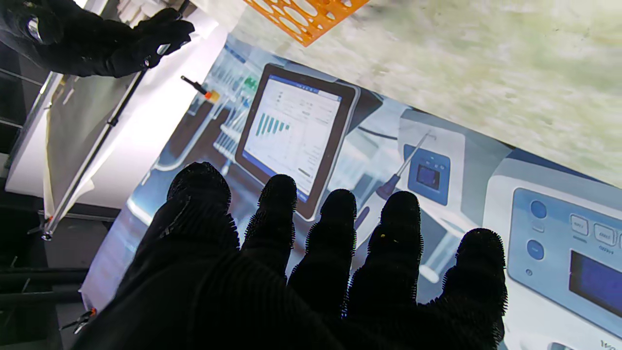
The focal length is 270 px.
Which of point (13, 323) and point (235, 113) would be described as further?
point (13, 323)

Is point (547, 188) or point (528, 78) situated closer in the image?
point (528, 78)

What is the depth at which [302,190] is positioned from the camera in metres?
0.739

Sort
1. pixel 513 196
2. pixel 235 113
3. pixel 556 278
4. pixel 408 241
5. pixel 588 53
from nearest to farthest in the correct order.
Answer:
pixel 408 241
pixel 588 53
pixel 556 278
pixel 513 196
pixel 235 113

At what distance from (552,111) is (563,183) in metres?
0.303

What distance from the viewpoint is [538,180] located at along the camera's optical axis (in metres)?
0.477

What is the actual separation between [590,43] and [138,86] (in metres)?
1.458

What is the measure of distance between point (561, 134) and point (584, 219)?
0.271 m

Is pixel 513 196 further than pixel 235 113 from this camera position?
No

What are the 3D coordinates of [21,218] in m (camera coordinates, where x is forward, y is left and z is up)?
(3.009, 3.320, -0.514)

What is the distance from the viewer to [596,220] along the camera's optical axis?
0.424 metres

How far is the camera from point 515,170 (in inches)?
19.66

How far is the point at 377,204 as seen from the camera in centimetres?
62.1

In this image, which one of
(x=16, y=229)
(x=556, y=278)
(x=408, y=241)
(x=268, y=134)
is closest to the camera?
(x=408, y=241)

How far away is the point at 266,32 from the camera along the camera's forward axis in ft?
2.090

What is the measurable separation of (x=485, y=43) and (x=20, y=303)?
3.880 meters

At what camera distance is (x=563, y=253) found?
0.433 metres

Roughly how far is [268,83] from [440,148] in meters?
0.612

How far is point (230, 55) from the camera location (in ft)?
3.324

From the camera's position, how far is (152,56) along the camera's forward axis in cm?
22.4

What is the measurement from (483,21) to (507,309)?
1.537ft

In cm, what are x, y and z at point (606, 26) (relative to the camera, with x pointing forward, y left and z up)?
(14.8, -17.2, 8.5)

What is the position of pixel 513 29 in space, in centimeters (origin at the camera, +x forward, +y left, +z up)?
(19.5, -15.3, 10.8)
